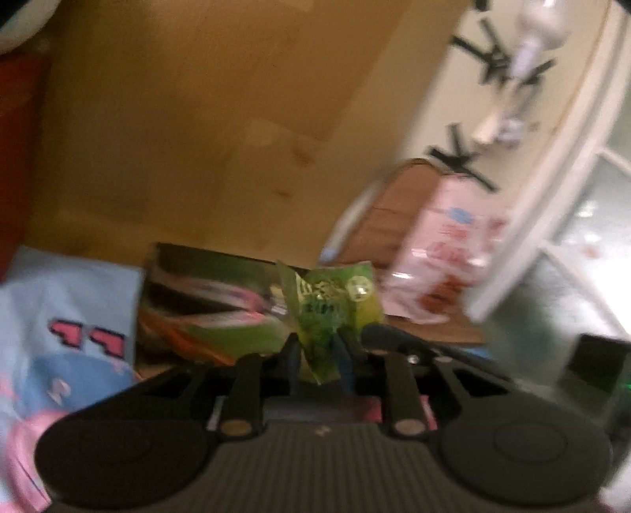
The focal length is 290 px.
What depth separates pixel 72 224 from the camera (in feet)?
0.751

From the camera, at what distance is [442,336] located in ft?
1.449

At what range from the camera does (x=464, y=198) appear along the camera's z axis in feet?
1.120

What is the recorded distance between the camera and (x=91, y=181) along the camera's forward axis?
22.1 centimetres

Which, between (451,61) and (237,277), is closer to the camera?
(237,277)

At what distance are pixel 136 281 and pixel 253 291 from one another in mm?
139

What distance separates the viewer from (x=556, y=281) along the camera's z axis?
46.0 cm

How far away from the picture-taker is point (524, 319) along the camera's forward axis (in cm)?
51.5

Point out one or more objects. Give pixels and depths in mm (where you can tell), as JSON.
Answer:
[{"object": "open dark box", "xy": [205, 300], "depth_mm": 182}, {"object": "cartoon blanket", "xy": [59, 296]}, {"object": "green snack packet", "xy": [335, 300], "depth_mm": 161}]

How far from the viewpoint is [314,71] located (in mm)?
237

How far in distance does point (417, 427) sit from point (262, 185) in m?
0.301

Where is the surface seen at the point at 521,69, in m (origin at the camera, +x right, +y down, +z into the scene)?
(0.239, -0.241, 0.226)

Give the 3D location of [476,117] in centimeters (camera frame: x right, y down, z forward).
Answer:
(23.0, -23.0, 35.2)

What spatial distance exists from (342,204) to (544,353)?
0.512 m

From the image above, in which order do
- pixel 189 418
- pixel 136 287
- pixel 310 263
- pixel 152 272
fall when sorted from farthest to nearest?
pixel 310 263, pixel 136 287, pixel 152 272, pixel 189 418

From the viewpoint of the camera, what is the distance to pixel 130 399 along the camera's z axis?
61 mm

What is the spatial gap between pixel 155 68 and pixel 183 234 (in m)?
0.194

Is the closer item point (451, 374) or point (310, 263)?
point (451, 374)
